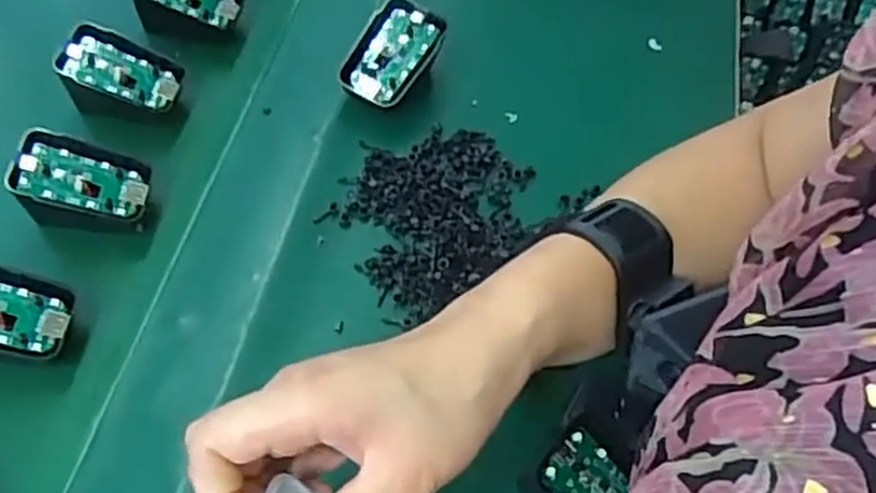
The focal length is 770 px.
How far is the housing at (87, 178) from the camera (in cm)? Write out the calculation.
Edge pixels: (11, 162), (150, 197)
Physical span ≈ 7.9 cm
Span in pixels = √((150 − 11)² + (197 − 162)²) = 143 px
Distance from the camera = focal length × physical span / span in pixels = 770 × 7.9 / 143 = 42.5 cm
